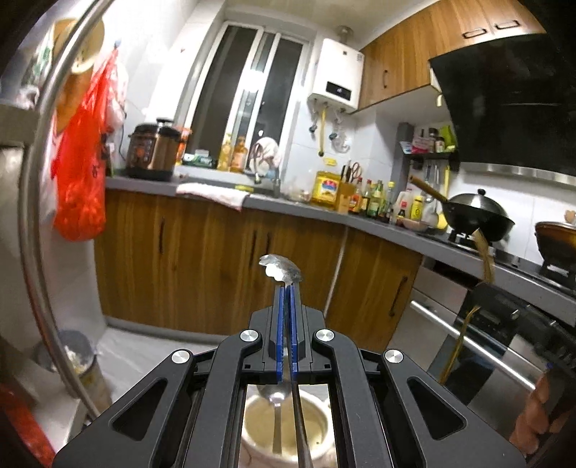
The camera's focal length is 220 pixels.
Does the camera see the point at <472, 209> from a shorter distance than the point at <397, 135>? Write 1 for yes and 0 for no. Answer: 1
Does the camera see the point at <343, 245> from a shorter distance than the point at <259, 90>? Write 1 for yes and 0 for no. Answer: 1
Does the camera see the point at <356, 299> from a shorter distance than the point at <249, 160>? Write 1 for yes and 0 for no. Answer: 1
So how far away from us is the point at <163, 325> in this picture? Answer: 92 cm.
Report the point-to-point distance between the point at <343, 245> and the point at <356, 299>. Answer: 28 cm.
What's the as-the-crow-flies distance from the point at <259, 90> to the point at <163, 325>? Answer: 169 cm.
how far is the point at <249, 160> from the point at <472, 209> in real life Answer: 129 cm.
